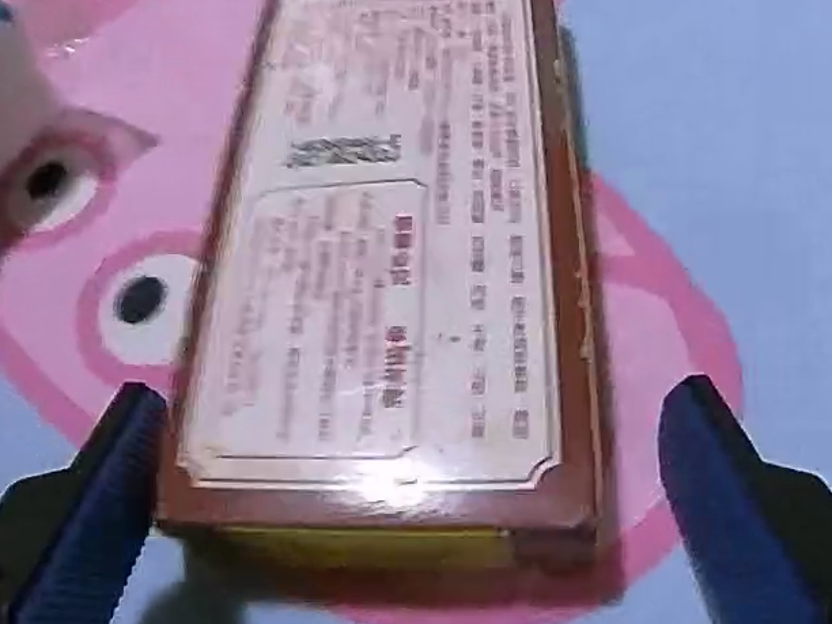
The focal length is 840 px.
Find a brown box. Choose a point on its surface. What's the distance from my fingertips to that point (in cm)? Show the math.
Where the fingertips would meet: pixel (420, 419), depth ≈ 12.9 cm
Brown box: pixel (394, 351), depth ≈ 11.3 cm
Forward = object depth − fingertip depth = 11.3 − 12.9 = -1.6 cm
Right of the fingertips ≈ -0.4 cm
Down from the fingertips ≈ -1.4 cm
Total distance = √(forward² + right² + down²) = √((-1.6)² + (-0.4)² + (-1.4)²) = 2.2 cm
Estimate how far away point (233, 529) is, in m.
0.102
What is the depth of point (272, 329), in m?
0.118
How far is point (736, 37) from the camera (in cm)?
17.8
